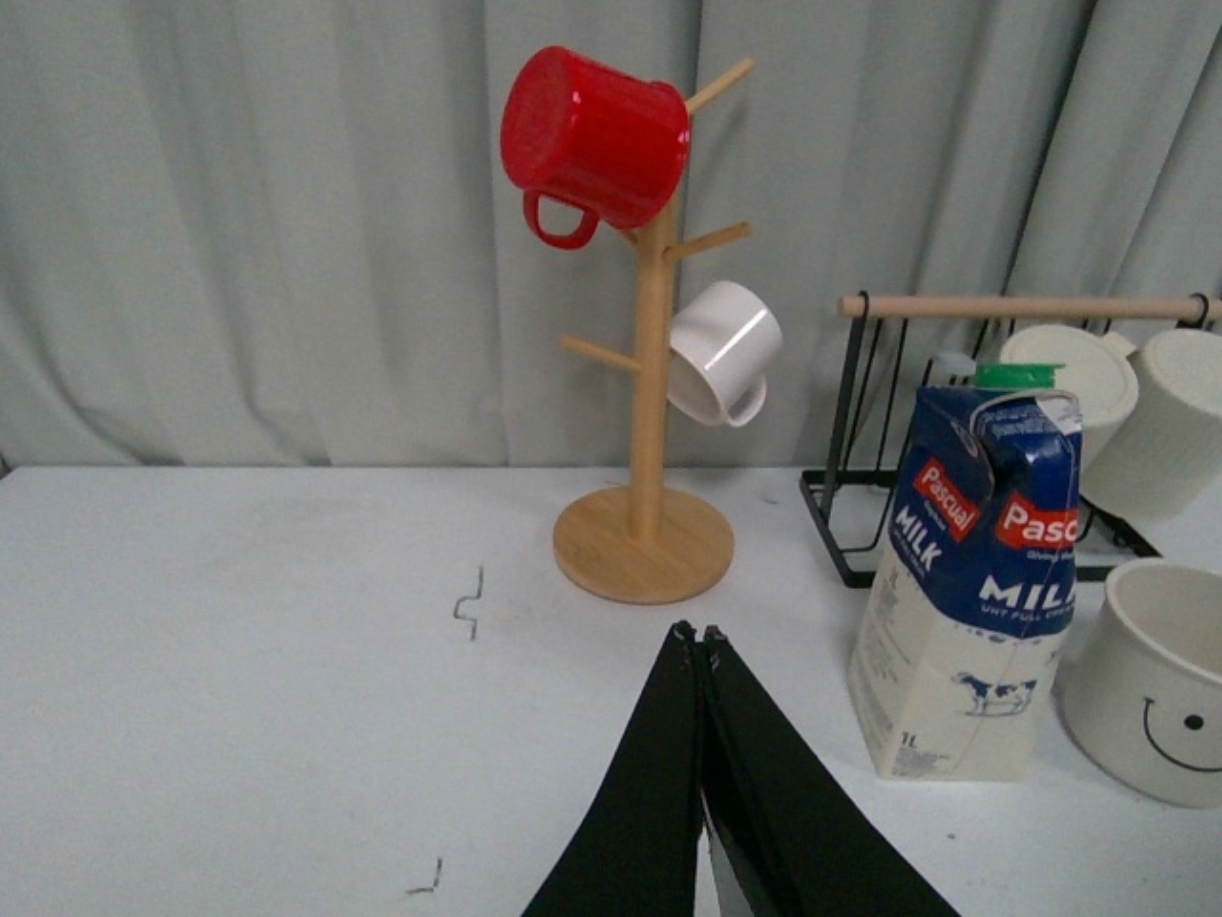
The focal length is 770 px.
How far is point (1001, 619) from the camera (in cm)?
30.3
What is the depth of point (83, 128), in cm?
44.8
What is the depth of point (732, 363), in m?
0.463
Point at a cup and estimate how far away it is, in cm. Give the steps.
Position in the image: (728, 335)
Opposite edges: (700, 421), (740, 287)
Apparent size = √((740 - 700)² + (421 - 287)²) = 140 px
True size ≈ 9.0 cm
Depth = focal length · true size / apparent size = 770 · 9.0 / 140 = 49.5 cm
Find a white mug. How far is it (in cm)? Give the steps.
Position in the image: (1142, 688)
Opposite edges: (1141, 560), (1141, 791)
Apparent size = 791 - 560 = 231 px
True size ≈ 11.3 cm
Depth = focal length · true size / apparent size = 770 · 11.3 / 231 = 37.7 cm
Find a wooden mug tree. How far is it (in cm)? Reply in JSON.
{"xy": [642, 543], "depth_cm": 51.9}
